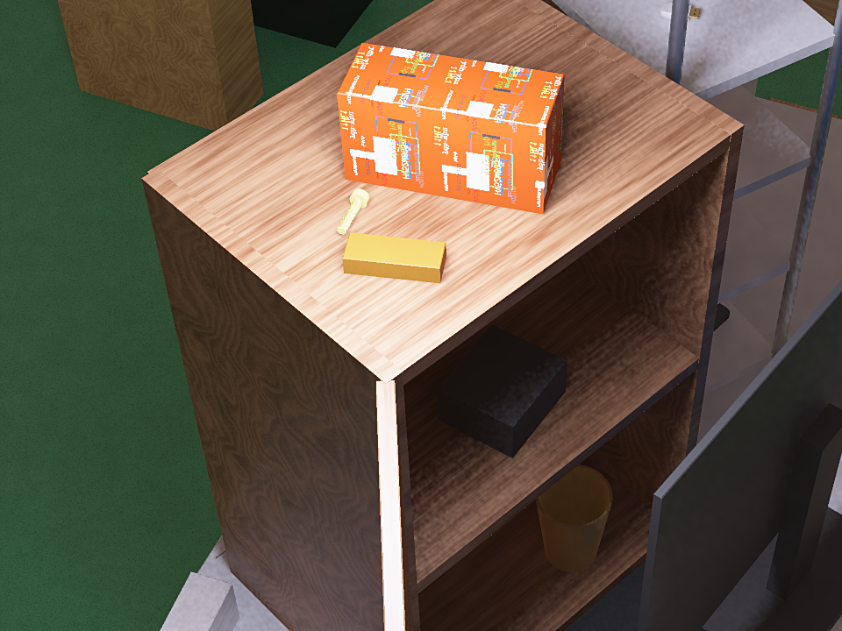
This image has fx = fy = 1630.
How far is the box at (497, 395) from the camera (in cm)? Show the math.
True span ≈ 10.6 cm
Edge pixels: (476, 438), (526, 341)
Apparent span = √((526 - 476)² + (438 - 341)²) = 109 px
Depth = focal length × true span / apparent span = 1630 × 10.6 / 109 = 158.5 cm
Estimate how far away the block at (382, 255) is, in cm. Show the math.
True span ≈ 8.0 cm
Edge pixels: (344, 252), (444, 262)
Apparent span = √((444 - 344)² + (262 - 252)²) = 100 px
Depth = focal length × true span / apparent span = 1630 × 8.0 / 100 = 130.4 cm
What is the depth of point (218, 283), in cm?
136.7
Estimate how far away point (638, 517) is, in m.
1.834
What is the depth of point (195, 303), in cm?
143.8
